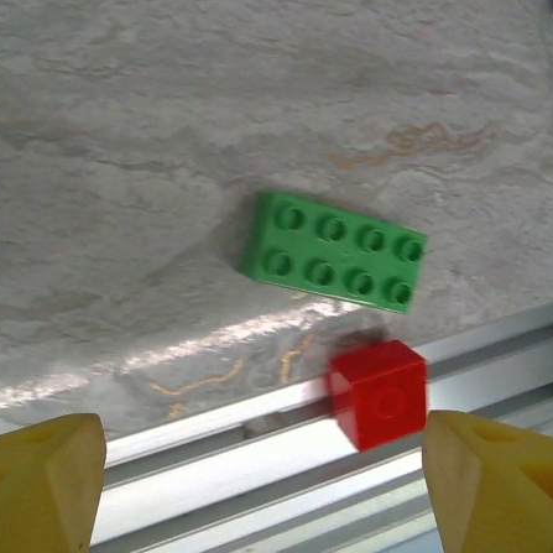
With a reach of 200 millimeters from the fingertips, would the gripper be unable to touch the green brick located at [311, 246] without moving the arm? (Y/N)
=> N
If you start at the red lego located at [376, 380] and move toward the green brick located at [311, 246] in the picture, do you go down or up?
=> up
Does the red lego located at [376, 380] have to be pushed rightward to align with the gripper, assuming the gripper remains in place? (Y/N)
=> N
